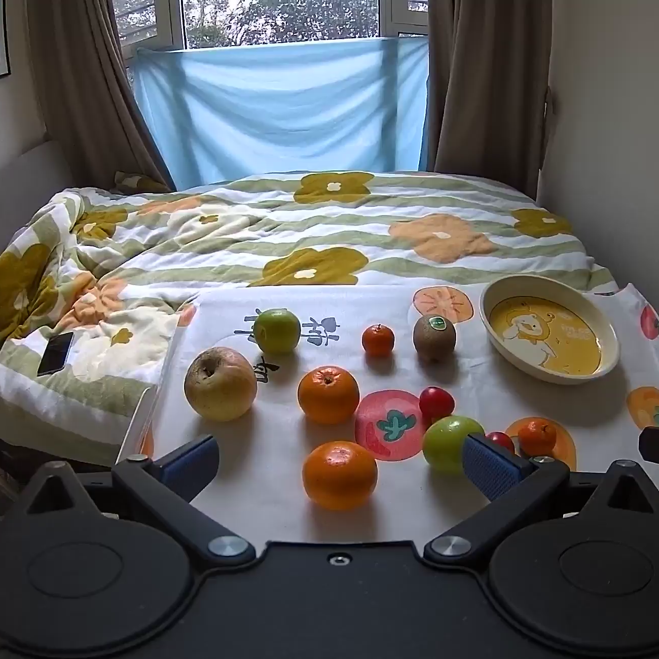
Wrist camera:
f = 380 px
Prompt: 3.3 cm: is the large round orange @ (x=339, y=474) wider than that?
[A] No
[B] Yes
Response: B

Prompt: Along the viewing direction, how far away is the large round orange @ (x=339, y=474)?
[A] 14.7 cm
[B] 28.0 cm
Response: B

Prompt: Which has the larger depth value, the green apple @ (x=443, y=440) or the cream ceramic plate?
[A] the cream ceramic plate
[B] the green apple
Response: A

